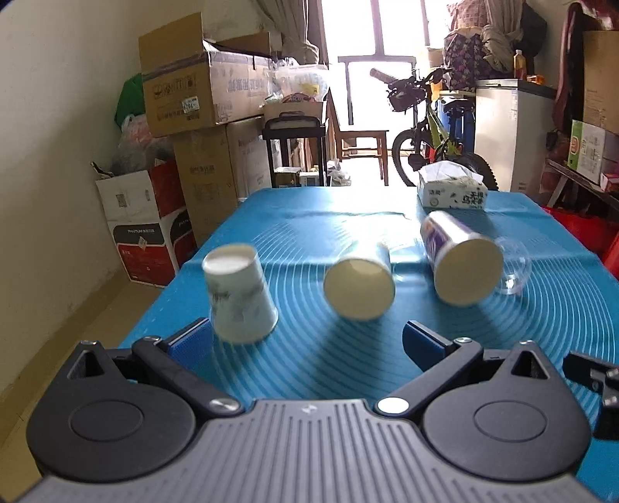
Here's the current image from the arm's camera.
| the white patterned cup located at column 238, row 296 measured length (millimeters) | 98 |
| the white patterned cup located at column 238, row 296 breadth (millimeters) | 57 |
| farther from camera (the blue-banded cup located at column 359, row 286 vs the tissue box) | tissue box |
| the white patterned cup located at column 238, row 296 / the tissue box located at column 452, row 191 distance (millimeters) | 440 |
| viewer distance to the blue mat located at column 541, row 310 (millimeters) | 251 |
